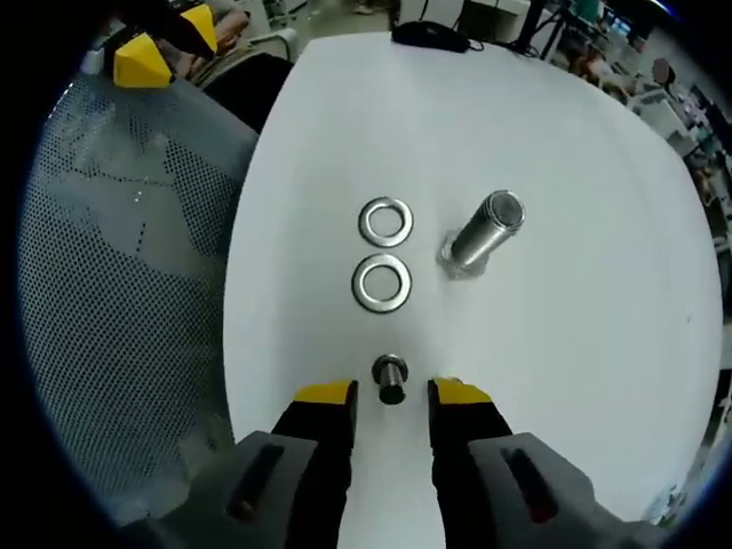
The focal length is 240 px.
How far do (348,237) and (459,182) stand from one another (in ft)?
0.31

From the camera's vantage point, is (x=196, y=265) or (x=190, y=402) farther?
(x=196, y=265)

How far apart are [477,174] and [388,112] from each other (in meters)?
0.10

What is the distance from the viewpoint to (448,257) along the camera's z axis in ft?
0.50

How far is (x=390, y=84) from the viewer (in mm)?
201

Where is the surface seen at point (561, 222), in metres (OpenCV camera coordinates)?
(0.156, -0.047, 0.165)

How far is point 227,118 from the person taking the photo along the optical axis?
158 millimetres

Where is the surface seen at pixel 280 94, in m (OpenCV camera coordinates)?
(-0.115, -0.209, 0.203)

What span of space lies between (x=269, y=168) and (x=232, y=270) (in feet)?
0.30

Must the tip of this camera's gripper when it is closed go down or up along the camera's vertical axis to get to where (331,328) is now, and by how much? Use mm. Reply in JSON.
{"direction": "up", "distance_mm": 22}

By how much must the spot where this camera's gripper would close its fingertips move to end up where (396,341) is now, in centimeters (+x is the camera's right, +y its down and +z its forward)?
(-0.2, -1.5, 1.8)

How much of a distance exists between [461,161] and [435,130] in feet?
0.13

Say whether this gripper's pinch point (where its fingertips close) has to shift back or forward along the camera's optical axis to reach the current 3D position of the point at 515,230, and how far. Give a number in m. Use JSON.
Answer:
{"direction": "back", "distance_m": 0.037}

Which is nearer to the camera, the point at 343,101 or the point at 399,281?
the point at 399,281

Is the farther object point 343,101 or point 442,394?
point 343,101

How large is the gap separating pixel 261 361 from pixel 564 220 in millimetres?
267

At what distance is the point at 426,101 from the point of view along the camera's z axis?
0.19 m

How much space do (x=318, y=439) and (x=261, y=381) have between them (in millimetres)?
94

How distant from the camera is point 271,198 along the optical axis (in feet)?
0.56

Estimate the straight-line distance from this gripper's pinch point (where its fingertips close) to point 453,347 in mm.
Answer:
40

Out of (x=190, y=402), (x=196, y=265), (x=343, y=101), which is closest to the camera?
(x=190, y=402)

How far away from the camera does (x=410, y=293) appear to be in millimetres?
152

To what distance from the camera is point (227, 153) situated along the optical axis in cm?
17.6

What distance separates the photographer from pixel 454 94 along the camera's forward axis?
7.77 inches

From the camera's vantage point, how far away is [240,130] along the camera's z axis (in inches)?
6.97

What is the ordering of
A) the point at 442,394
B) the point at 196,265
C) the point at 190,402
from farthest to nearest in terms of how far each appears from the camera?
the point at 196,265 → the point at 190,402 → the point at 442,394

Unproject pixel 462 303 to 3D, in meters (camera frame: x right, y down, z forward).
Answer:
(0.053, 0.018, 0.151)
